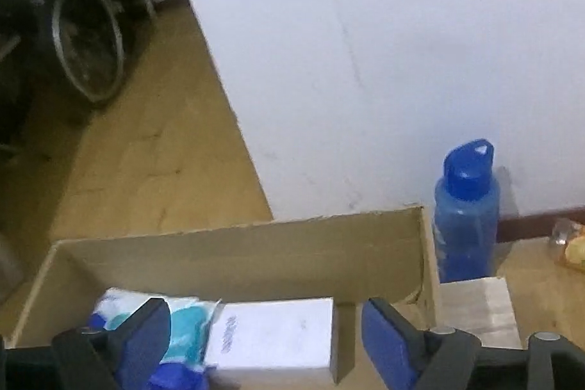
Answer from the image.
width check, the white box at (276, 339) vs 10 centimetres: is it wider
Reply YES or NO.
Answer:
NO
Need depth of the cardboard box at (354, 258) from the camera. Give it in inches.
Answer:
13.7 inches
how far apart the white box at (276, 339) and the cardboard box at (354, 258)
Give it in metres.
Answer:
0.082 metres
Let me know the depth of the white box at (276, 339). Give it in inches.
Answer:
13.0 inches
